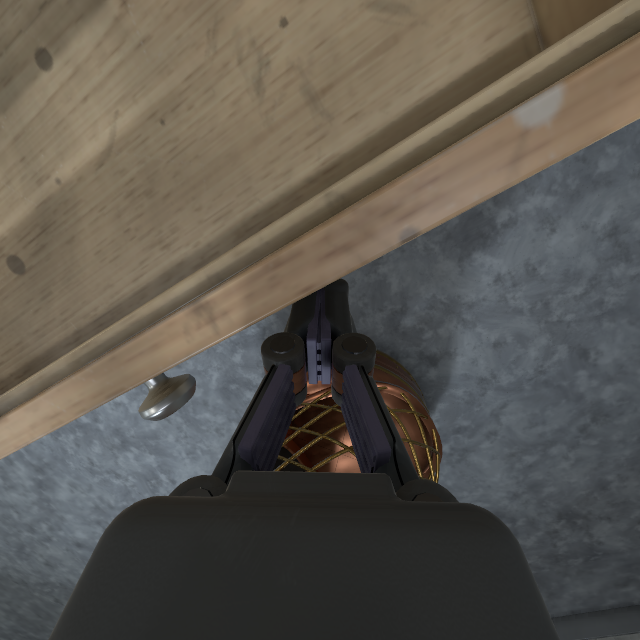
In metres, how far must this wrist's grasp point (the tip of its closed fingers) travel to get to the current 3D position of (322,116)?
0.106

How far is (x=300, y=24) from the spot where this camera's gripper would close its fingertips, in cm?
14.0

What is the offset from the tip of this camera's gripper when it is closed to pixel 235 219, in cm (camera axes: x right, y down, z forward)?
(-5.1, -5.8, 4.4)

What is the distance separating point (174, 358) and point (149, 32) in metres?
0.170

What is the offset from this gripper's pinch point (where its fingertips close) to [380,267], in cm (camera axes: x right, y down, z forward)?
(17.6, -15.2, 74.5)

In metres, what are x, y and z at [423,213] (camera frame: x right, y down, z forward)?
(0.027, -0.028, 0.078)

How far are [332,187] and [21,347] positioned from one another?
28.0 cm

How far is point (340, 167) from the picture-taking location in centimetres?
16.4

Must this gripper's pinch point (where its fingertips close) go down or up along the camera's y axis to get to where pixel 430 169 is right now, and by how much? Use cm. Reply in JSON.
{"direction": "up", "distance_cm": 3.5}

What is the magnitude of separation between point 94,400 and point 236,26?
18.3 centimetres

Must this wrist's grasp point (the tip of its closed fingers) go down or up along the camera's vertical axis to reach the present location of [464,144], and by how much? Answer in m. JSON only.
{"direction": "up", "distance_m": 0.040}

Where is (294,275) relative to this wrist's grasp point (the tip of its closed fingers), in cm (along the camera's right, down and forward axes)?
(-0.8, -1.1, -4.8)

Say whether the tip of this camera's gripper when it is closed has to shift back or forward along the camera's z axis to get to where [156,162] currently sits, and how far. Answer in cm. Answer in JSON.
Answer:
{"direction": "forward", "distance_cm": 3.8}

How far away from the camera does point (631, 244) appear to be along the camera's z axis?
0.786m

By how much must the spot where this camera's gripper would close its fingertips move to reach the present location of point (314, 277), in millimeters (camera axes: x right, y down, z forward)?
(-2, -10, -49)

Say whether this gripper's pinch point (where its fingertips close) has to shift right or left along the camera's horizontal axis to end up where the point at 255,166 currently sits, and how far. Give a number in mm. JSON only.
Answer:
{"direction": "left", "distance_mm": 37}

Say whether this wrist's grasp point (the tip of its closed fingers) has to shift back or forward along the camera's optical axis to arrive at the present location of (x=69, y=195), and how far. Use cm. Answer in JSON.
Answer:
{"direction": "forward", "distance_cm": 5.1}

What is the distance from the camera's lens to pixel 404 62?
0.145 metres

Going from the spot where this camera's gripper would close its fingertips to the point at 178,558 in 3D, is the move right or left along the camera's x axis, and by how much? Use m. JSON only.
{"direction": "left", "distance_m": 0.022}

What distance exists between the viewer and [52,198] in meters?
0.189
